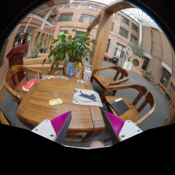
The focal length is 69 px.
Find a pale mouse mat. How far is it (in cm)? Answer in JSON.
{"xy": [86, 97], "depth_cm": 59.1}
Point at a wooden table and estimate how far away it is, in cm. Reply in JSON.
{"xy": [47, 109], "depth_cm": 39.5}
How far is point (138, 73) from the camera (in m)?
5.99
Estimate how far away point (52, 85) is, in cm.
64.0
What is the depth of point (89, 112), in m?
0.47
